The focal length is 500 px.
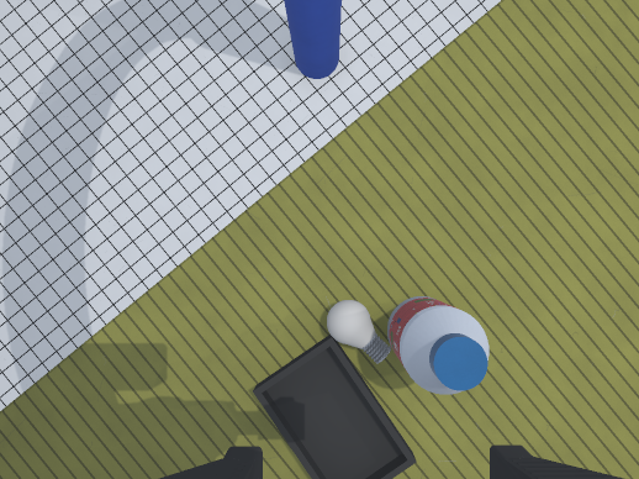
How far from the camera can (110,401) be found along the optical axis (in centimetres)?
40.1

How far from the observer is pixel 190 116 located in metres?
1.03

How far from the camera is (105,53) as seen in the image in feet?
3.40

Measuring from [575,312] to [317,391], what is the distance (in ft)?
0.70

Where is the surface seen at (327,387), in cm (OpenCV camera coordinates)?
(0.6, 11.6, 39.5)

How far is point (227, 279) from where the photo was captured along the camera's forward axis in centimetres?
40.2

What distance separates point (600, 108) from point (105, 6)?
0.99m

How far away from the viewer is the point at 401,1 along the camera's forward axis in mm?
1027

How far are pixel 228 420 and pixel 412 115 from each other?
28.3 cm

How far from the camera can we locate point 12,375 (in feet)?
3.35

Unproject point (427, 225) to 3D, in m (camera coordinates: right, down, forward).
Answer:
(0.086, -0.011, 0.400)

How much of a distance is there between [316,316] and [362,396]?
7.2cm

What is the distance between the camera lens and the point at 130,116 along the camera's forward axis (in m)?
1.03

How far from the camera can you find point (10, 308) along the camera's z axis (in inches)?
40.43
